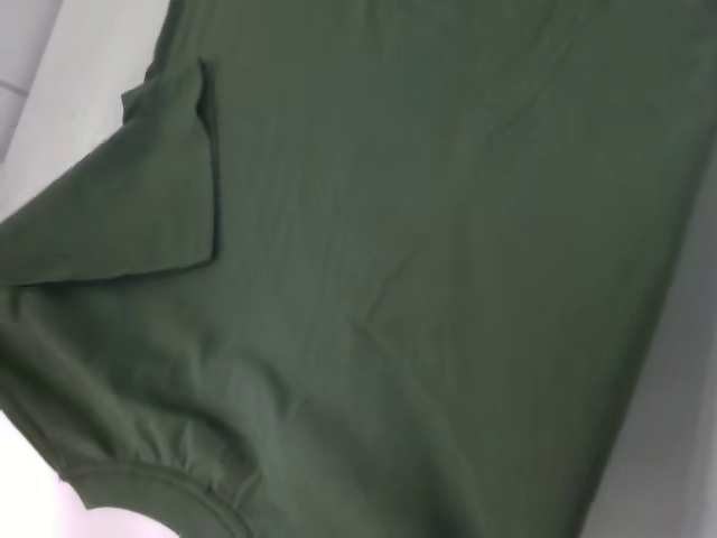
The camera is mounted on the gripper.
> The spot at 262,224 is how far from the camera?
Around 418 mm.
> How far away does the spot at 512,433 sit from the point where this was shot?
The spot at 512,433 sits about 266 mm away.
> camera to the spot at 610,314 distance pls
Approximately 253 mm.
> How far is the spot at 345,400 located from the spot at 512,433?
Looks like 93 mm.
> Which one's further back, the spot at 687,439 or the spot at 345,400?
Probably the spot at 345,400.
